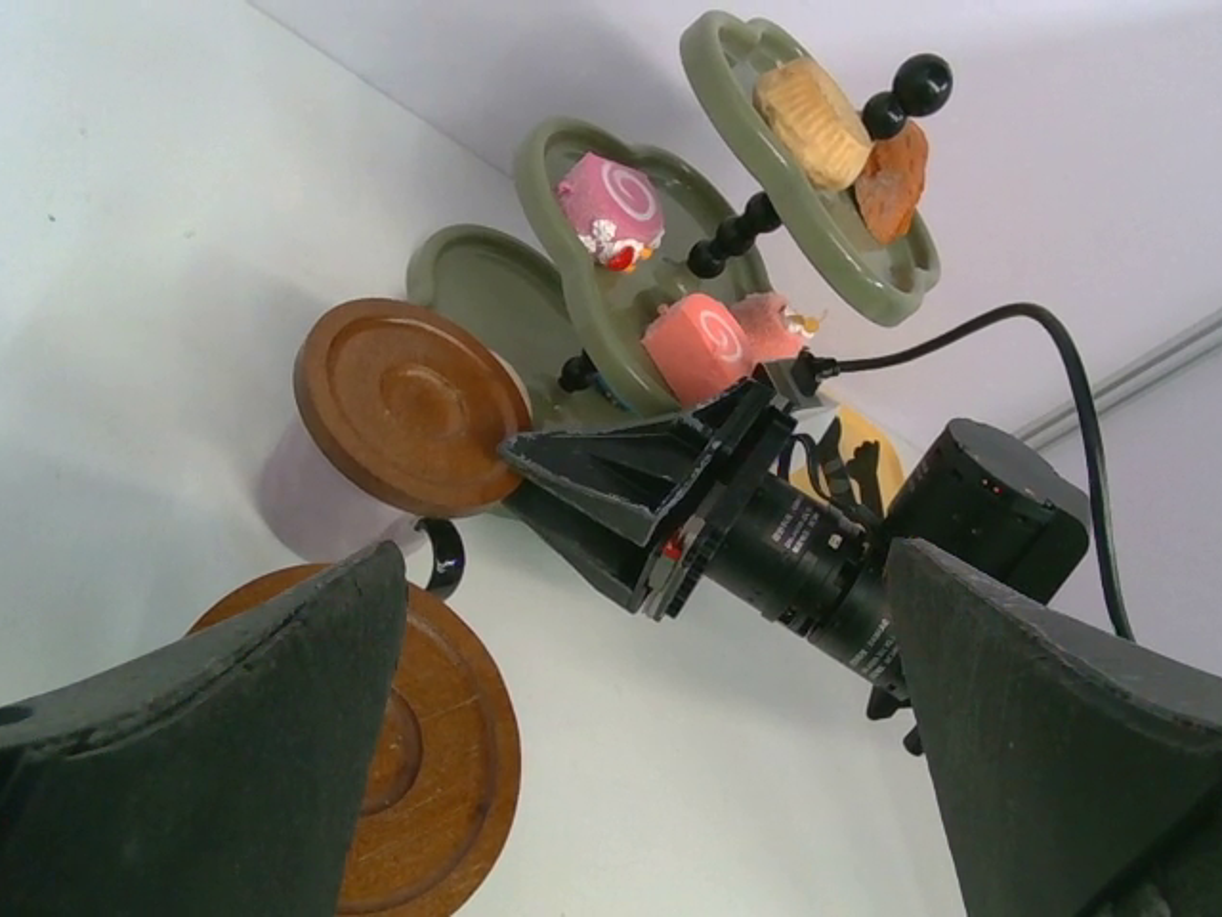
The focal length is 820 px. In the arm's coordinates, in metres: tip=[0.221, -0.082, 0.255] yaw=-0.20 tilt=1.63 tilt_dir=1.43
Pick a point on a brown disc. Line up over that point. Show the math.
Brown disc: pixel (411, 405)
Where the gripper would land: (172, 888)
Offset right in the image ~ 0.001 m
Offset up in the image ~ 0.173 m
Image right, in the arm's axes = (cos(yaw), sin(yaw)) = (cos(-0.20), sin(-0.20)) = (0.980, -0.199)
Image up, in the arm's axes = (-sin(yaw), cos(yaw)) = (0.199, 0.980)
Move = offset right * image right + offset up * image up = 0.001 * (0.980, -0.199) + 0.173 * (0.199, 0.980) = (0.035, 0.169) m
Goal = tip + move = (0.221, -0.082) + (0.035, 0.169) = (0.256, 0.087) m
Distance to move = sqrt(0.035**2 + 0.169**2) = 0.173 m
Already lined up (within 0.02 m)? 0.173 >= 0.02, so no
